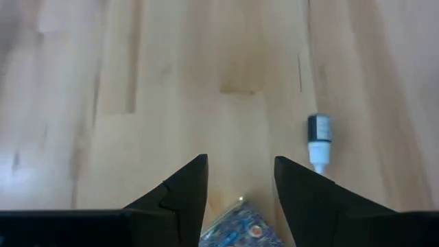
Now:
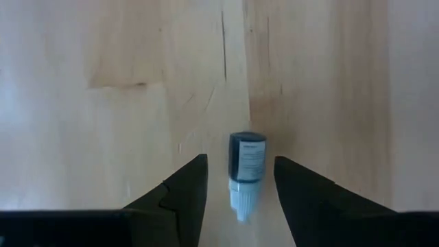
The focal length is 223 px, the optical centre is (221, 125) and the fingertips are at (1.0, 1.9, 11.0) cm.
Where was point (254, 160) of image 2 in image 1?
[326, 126]
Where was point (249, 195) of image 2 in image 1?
[325, 149]
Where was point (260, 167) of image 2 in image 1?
[330, 132]
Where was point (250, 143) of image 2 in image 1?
[323, 116]
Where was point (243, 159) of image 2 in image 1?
[319, 126]
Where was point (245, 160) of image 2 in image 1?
[321, 127]
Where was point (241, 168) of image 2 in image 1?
[318, 131]
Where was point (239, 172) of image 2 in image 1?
[318, 134]
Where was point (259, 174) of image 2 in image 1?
[330, 136]
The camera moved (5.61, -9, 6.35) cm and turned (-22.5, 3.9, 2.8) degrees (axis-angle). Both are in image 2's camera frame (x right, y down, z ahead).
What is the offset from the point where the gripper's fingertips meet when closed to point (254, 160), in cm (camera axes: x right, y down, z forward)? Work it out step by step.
Same point in image 1: (326, 126)
Lens distortion: small
Without the rotation = (326, 126) rotated by (22.5, -3.9, -2.8) degrees = (313, 30)
Parallax in y = 30 − 160 = -130 px
Pixels from centre = 30 − 125 = -95 px
Depth = (focal length × move down − pixels from centre × move ahead) ÷ parallax = (223 × (-9) − (-95) × 6.35) ÷ (-130) = (-2007 − (-603.25)) ÷ (-130) = -1403.75 ÷ (-130) = 10.8 cm
Right of the camera = (x − centre x) × depth ÷ focal length = (254 − 221) × 10.8 ÷ 223 = 1.6 cm
Down from the camera = (y − centre y) × depth ÷ focal length = (160 − 125) × 10.8 ÷ 223 = 1.7 cm
From the fingertips = (right, down, depth) − fingertips = (1.6, 1.7, 10.8) − (1.0, 1.9, 11.0) = (0.6, -0.2, -0.2) cm
Between the fingers? yes
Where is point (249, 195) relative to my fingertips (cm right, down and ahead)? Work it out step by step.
Same point in image 1: (325, 149)
Lens distortion: small
Without the rotation = (325, 149) rotated by (22.5, -3.9, -2.8) degrees = (310, 55)
Parallax in y = 55 − 195 = -140 px
Pixels from centre = 55 − 125 = -70 px
Depth = (focal length × move down − pixels from centre × move ahead) ÷ parallax = (223 × (-9) − (-70) × 6.35) ÷ (-140) = (-2007 − (-444.5)) ÷ (-140) = -1562.5 ÷ (-140) = 11.2 cm
Right of the camera = (x − centre x) × depth ÷ focal length = (249 − 221) × 11.2 ÷ 223 = 1.4 cm
Down from the camera = (y − centre y) × depth ÷ focal length = (195 − 125) × 11.2 ÷ 223 = 3.5 cm
From the fingertips = (right, down, depth) − fingertips = (1.4, 3.5, 11.2) − (1.0, 1.9, 11.0) = (0.4, 1.6, 0.2) cm
Between the fingers? maybe
